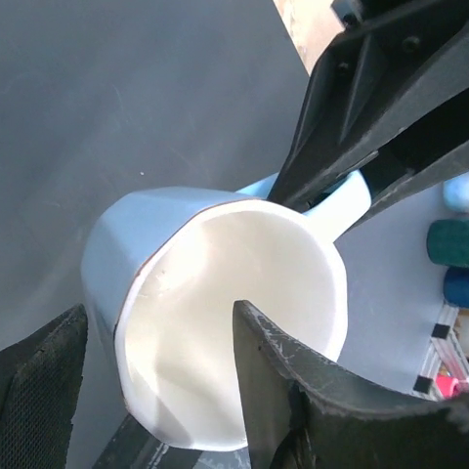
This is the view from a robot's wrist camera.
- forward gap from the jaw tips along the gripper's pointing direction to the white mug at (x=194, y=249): 3.6 cm
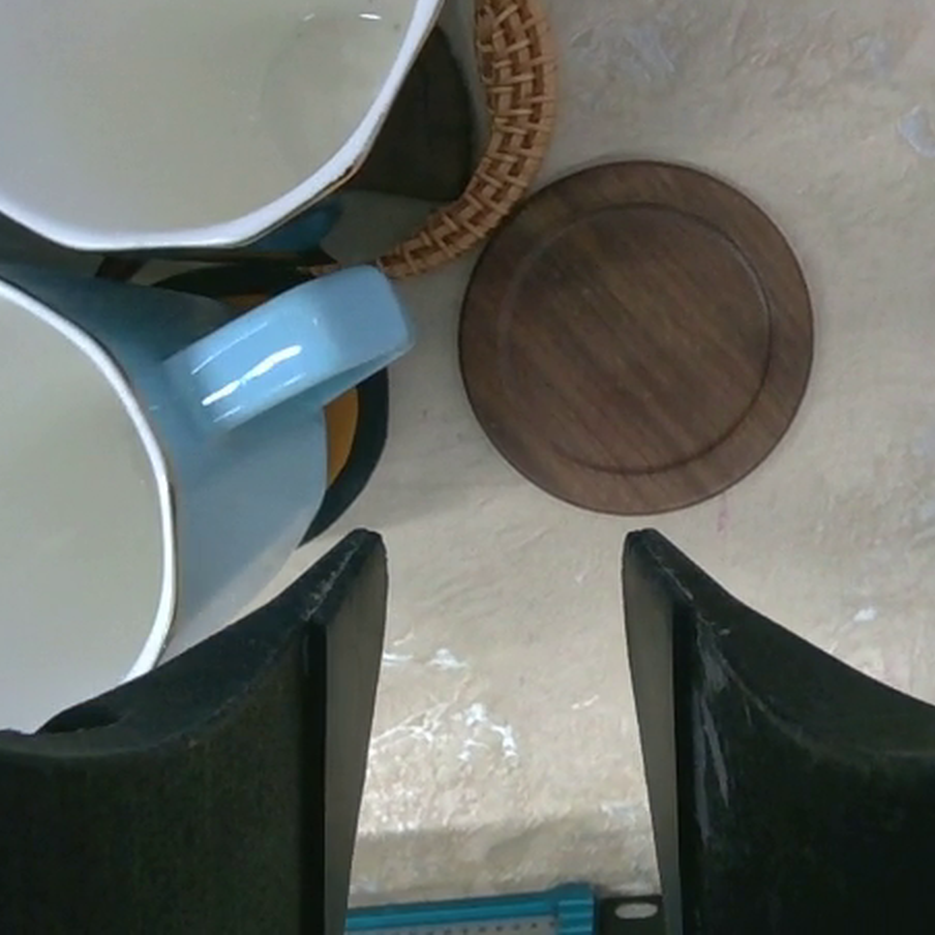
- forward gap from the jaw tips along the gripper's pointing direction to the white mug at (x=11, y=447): 3.4 cm
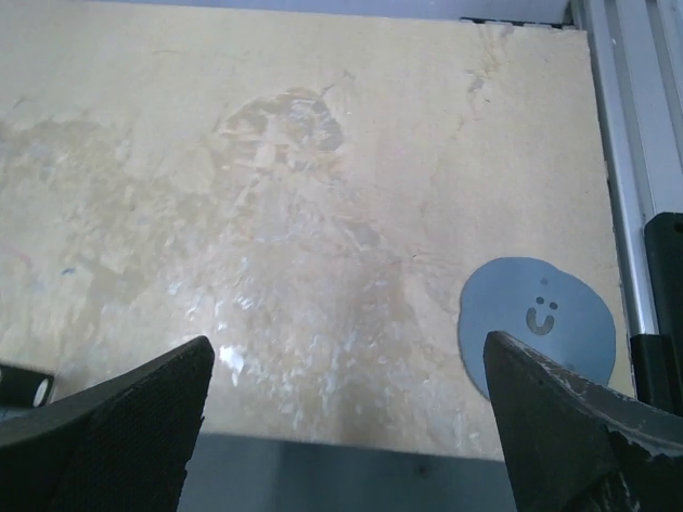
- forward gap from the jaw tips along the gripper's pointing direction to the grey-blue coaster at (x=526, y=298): 7.3 cm
